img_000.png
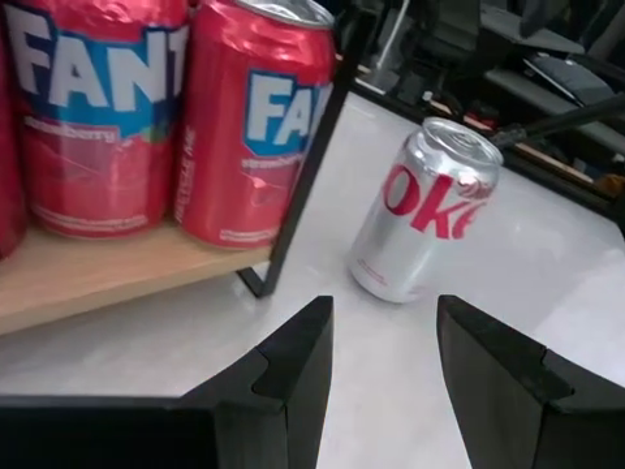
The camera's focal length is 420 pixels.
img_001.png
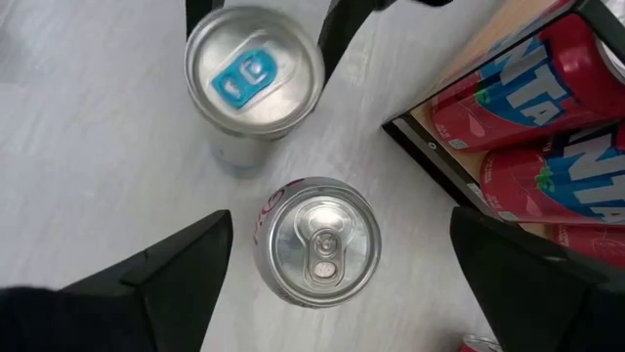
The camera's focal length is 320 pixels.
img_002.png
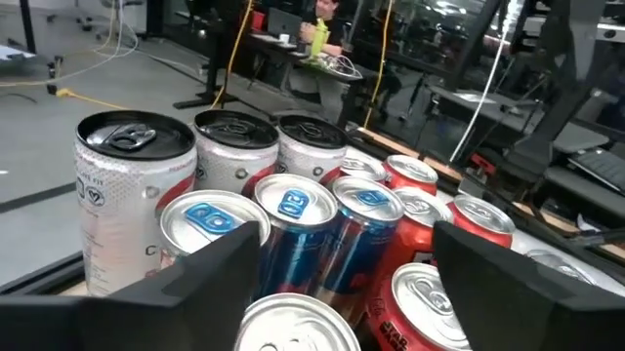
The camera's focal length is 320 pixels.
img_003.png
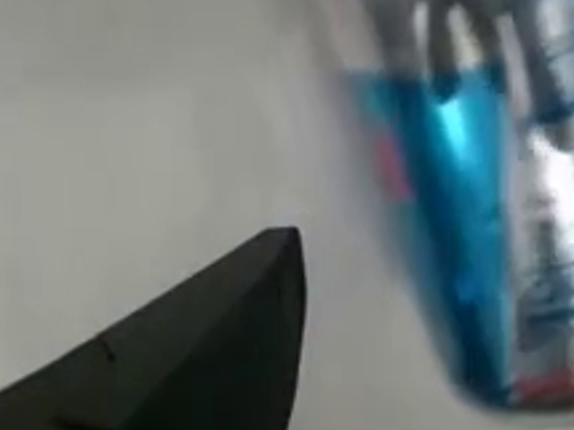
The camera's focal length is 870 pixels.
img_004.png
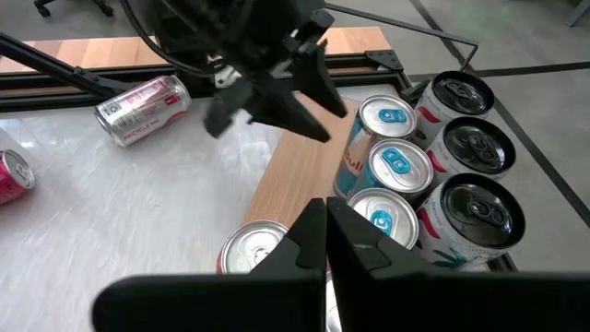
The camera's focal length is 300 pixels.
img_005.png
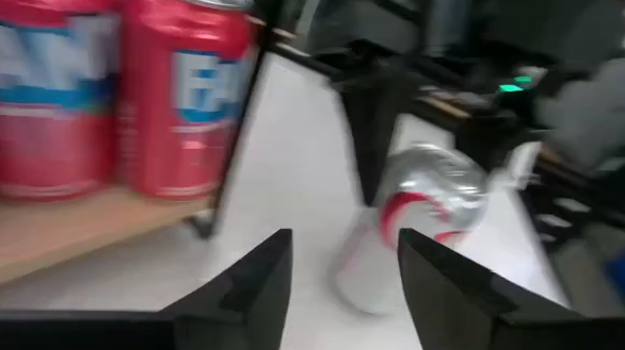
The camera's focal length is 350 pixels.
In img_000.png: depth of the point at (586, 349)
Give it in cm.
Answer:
About 34.3 cm.
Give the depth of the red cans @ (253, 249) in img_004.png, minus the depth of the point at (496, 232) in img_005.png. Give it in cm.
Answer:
-22.8 cm.
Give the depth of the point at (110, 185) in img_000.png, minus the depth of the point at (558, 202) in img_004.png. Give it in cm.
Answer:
-118.0 cm.
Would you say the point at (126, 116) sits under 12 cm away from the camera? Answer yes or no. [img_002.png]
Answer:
No.
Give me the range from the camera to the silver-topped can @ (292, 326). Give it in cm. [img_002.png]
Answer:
About 13.5 cm.
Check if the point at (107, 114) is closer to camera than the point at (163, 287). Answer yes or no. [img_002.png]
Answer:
No.
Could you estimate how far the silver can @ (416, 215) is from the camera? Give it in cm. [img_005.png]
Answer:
About 20.4 cm.
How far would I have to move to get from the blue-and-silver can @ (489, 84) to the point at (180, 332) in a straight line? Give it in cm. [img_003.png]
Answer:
About 6.4 cm.
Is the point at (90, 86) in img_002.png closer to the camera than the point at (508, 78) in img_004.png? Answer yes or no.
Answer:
No.
